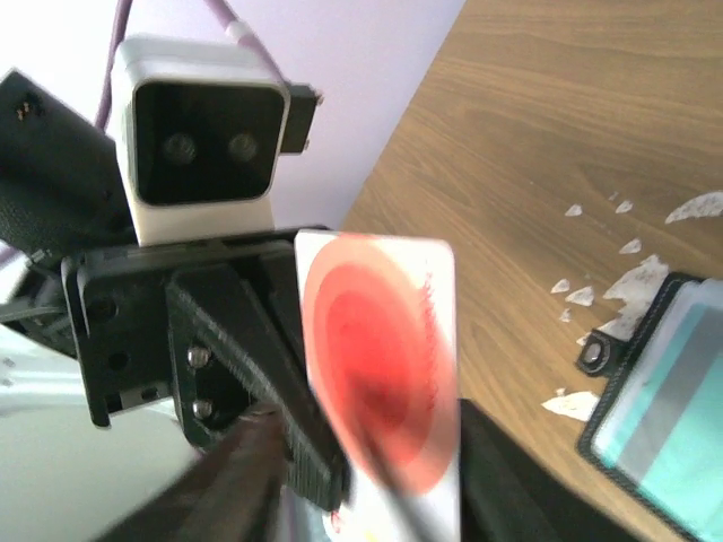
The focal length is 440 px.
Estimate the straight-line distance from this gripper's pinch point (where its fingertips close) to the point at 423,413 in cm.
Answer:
2.0

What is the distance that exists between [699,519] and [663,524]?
0.070 feet

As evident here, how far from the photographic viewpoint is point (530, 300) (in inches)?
11.58

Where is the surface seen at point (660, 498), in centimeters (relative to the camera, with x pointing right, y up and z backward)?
(12.5, -9.5, -18.4)

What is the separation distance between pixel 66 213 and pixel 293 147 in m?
0.11

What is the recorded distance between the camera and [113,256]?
0.464ft

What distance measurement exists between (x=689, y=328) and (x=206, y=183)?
21.1 cm

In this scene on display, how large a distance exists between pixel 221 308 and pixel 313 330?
1.39 inches

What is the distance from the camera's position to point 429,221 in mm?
435

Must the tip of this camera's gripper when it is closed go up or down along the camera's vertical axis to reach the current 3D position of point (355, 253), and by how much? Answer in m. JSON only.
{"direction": "up", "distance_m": 0.037}

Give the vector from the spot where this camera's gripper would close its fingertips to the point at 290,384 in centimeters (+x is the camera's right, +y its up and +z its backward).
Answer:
(-1.9, 0.4, -2.0)

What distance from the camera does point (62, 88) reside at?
0.51 meters

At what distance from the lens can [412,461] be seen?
0.09m

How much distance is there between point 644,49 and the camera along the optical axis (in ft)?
0.92

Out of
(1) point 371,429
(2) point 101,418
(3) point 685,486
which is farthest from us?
(3) point 685,486

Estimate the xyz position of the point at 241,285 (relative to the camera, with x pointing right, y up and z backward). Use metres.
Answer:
(-0.038, -0.004, -0.137)

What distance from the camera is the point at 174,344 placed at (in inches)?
5.59

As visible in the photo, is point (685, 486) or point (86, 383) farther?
point (685, 486)

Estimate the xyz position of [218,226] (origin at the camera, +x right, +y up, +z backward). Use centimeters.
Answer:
(-5.0, 1.6, -15.4)

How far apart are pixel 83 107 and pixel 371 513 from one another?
0.60 meters

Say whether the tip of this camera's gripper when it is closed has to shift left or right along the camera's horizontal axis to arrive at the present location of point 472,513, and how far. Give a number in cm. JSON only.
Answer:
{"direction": "right", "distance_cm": 2.0}

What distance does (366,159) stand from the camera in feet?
2.10

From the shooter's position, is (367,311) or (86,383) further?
(86,383)

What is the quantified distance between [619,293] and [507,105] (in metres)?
0.22

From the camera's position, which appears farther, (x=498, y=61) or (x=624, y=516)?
(x=498, y=61)

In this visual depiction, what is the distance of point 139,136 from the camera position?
0.12m

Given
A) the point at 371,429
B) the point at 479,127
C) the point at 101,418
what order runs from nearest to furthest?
the point at 371,429
the point at 101,418
the point at 479,127
